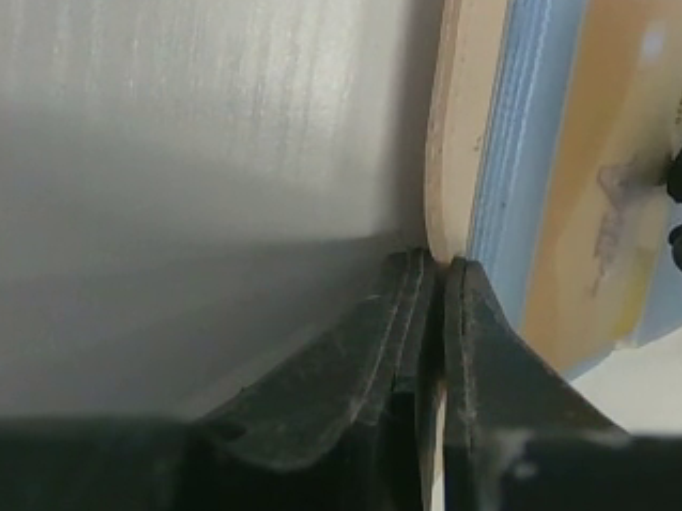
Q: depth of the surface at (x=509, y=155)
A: The z-distance from the camera to the surface at (x=509, y=155) is 5.8 in.
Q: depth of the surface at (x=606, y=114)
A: The z-distance from the camera to the surface at (x=606, y=114) is 6.4 in.
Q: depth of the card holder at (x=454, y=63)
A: The z-distance from the camera to the card holder at (x=454, y=63) is 5.2 in.
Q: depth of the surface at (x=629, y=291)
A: The z-distance from the camera to the surface at (x=629, y=291) is 7.8 in.
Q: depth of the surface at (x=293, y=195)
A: The z-distance from the camera to the surface at (x=293, y=195) is 5.1 in.
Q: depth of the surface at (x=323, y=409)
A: The z-distance from the camera to the surface at (x=323, y=409) is 3.3 in.
